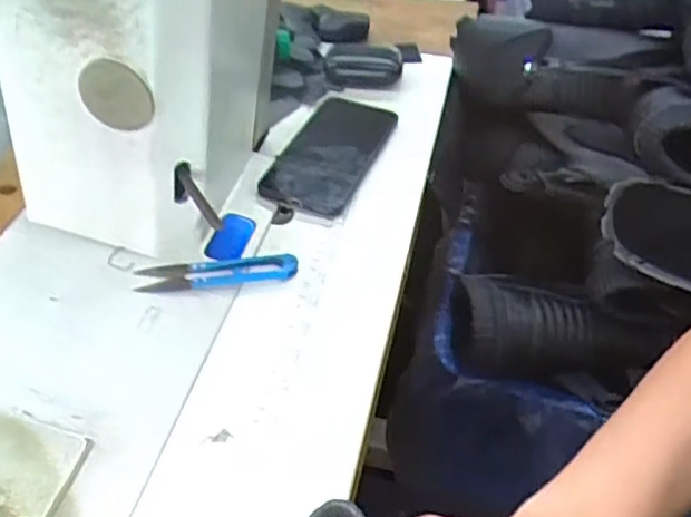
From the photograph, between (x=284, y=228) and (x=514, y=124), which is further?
(x=514, y=124)

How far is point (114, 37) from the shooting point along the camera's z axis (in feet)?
1.266

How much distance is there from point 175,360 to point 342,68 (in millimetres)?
433

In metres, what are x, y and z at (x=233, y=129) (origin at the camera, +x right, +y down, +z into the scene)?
(-0.130, -0.150, 0.793)

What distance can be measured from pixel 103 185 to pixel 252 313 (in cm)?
13.8

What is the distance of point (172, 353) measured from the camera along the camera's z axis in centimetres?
46.4

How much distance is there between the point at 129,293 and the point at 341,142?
26.8 cm

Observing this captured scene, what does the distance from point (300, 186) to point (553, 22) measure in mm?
424

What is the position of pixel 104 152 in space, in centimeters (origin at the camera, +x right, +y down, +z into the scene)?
(-15.8, -7.0, 44.7)

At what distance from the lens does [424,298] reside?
0.858 meters

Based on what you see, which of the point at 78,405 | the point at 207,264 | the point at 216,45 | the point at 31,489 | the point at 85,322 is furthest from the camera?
the point at 216,45

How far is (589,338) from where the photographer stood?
1.987ft

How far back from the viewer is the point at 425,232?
2.641ft

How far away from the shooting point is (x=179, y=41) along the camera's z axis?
39.2cm

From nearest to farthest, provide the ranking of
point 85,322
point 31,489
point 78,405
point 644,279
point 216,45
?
point 31,489
point 78,405
point 85,322
point 644,279
point 216,45

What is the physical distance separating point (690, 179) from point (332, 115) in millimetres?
339

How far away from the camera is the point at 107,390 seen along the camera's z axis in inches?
16.89

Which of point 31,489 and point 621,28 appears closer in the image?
point 31,489

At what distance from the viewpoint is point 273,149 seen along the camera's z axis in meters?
0.658

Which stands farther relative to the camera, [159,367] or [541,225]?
[541,225]

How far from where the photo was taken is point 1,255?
48.3 cm

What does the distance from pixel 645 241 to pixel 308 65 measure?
39.8 cm

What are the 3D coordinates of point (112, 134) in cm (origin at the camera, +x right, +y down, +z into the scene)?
(-14.9, -7.9, 43.6)
